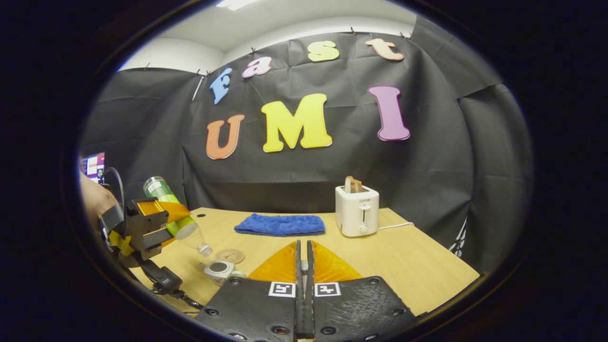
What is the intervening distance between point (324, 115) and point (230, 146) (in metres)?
0.578

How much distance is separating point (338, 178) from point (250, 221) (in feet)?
1.438

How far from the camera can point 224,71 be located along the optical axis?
2.989ft

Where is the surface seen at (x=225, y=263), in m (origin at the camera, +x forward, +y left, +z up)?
(0.225, 0.161, -0.204)

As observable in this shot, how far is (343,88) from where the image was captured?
25.15 inches

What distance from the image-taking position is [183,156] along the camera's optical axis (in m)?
0.911

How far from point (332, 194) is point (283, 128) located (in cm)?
43.8

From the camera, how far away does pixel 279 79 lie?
0.752 m

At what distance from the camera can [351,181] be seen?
52.7cm

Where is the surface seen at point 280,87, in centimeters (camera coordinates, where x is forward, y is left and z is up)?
(74.6, 14.2, 57.6)

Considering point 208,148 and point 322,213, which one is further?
point 208,148

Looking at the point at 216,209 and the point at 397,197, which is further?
the point at 216,209

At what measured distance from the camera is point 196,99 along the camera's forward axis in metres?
0.979

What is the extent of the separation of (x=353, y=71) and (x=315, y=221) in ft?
2.853

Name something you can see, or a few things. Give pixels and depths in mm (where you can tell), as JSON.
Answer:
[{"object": "blue folded towel", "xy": [280, 224], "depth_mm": 577}, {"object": "white toaster", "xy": [356, 210], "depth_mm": 430}, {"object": "round cork coaster", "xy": [230, 256], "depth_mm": 345}, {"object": "wooden table", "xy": [418, 266]}]

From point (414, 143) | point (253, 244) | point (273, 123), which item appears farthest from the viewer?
point (273, 123)

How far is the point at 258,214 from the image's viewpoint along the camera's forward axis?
2.435 ft

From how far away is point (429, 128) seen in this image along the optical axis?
0.501 metres
